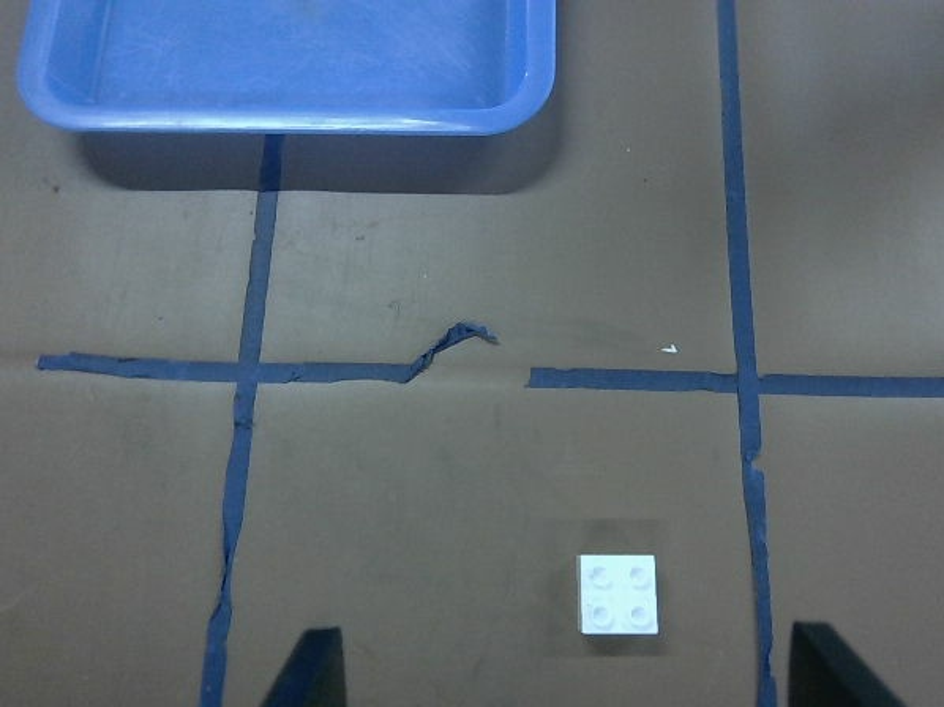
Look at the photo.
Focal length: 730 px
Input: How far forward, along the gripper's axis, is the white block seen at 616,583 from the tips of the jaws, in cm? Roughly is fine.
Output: 15
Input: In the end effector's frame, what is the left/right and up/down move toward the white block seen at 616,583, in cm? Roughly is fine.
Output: right by 3 and down by 4
